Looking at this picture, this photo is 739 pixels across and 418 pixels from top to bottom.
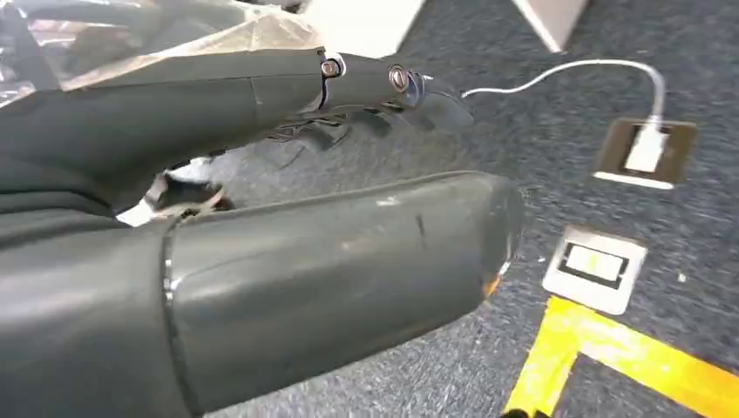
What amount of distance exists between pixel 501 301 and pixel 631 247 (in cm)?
24.2

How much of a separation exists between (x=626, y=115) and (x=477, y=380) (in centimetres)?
58.9

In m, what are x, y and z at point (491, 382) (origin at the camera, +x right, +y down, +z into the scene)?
(0.209, 0.312, 0.674)

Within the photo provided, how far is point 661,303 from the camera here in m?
0.585

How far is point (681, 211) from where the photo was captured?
617 millimetres

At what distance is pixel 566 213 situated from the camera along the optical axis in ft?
2.360

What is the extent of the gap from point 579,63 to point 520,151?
0.245 metres

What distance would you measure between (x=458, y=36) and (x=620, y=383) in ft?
2.974

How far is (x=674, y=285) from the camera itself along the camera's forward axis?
58.5 cm

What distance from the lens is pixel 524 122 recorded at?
2.783 ft

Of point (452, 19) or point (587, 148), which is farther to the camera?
point (452, 19)

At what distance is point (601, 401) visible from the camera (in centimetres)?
58.2

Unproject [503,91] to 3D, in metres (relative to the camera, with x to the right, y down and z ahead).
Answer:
(0.304, -0.285, 0.890)

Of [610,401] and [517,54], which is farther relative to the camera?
[517,54]

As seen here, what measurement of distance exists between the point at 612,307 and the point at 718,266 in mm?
160

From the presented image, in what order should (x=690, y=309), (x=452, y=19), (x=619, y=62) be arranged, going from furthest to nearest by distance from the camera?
1. (x=452, y=19)
2. (x=619, y=62)
3. (x=690, y=309)

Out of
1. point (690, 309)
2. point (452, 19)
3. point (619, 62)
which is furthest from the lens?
point (452, 19)

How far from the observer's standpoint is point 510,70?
89.6 cm

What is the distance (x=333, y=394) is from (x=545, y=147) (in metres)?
0.713

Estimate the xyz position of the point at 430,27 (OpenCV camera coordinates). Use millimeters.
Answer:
(164, -560, 1131)

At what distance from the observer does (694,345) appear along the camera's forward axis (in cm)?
54.5

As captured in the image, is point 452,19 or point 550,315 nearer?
point 550,315

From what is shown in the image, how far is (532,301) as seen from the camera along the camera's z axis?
0.691m
